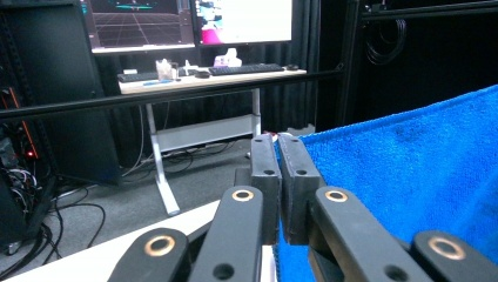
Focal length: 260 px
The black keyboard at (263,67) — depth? 151.9 cm.
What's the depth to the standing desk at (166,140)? 163.4 cm.
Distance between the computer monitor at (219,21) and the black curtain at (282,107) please 111.3 cm.
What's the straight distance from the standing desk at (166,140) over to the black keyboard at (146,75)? 46.0 cm.
